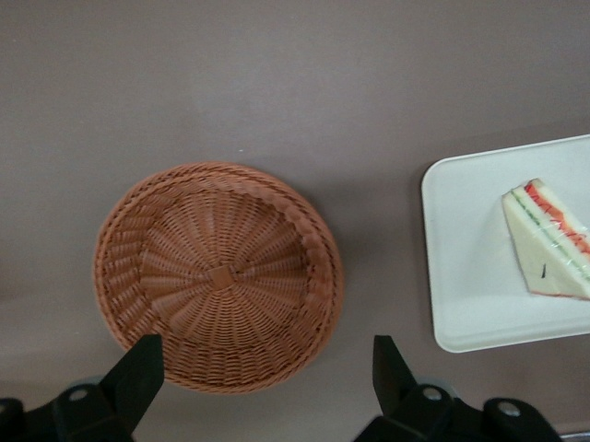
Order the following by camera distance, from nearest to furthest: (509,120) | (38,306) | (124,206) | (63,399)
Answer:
(63,399), (124,206), (509,120), (38,306)

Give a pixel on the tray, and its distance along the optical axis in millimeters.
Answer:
(461,239), 457 millimeters

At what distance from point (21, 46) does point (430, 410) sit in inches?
21.09

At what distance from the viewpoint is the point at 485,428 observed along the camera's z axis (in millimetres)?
95

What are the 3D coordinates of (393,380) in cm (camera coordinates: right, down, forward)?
(3.1, 5.0, 11.4)

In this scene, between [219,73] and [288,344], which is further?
[288,344]

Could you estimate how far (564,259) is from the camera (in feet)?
1.258

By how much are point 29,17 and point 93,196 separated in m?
0.208

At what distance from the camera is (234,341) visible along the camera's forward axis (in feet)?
1.573

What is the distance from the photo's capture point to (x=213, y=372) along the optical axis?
0.463m

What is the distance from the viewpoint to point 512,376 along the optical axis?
506mm

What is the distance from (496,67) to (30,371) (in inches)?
28.89

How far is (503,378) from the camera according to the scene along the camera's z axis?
0.507m

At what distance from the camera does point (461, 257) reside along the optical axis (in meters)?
0.463

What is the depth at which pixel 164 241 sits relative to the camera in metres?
0.449

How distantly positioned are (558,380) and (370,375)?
268mm

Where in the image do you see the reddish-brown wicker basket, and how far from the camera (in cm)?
(217,277), 45.7 cm

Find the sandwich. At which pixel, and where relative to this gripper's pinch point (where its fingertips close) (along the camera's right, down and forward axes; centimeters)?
[548,243], offset (29.4, -3.3, 23.4)

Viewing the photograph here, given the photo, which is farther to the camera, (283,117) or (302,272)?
(302,272)

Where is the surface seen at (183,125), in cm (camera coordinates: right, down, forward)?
(-13.6, -12.0, 42.7)
